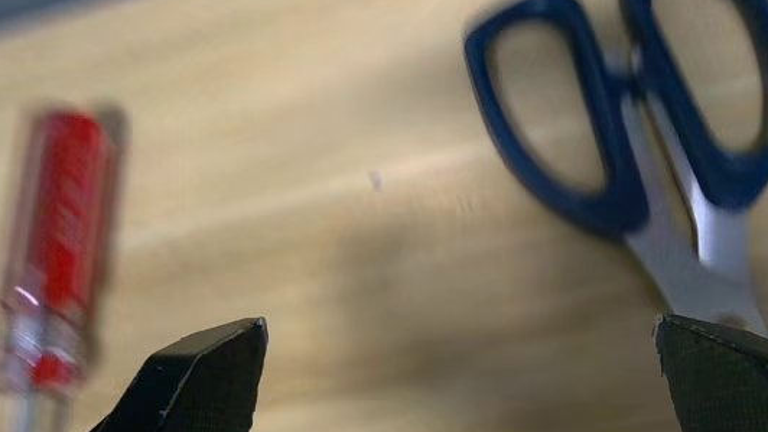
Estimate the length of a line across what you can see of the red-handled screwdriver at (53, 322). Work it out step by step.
Physical size ≈ 2.7 cm
Edges: (4, 314), (89, 329)
Apparent size = √((89 - 4)² + (329 - 314)²) = 86 px
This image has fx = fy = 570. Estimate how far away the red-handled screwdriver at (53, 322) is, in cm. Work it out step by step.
Depth = focal length × physical size / apparent size = 570 × 2.7 / 86 = 17.9 cm
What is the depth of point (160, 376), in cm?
7.1
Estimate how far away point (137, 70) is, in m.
0.21
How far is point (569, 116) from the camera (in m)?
0.17
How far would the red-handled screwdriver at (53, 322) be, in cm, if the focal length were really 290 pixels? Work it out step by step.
Depth = focal length × physical size / apparent size = 290 × 2.7 / 86 = 9.1 cm
